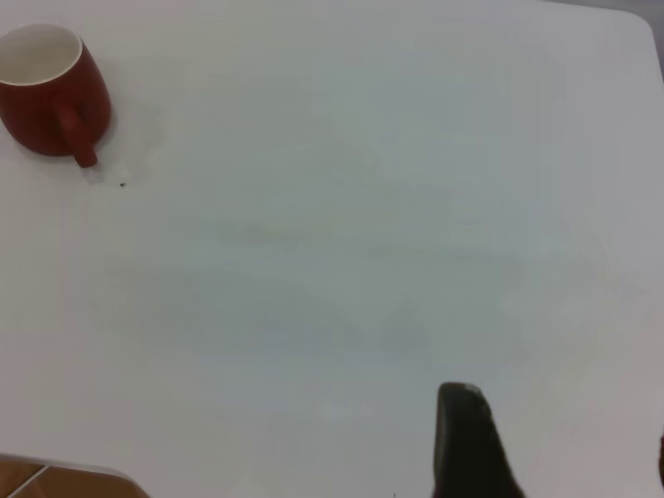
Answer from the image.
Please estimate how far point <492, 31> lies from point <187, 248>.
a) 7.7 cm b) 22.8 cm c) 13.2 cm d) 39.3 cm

d

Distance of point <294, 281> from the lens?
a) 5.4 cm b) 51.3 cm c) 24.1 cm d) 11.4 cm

b

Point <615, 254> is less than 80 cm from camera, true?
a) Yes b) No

a

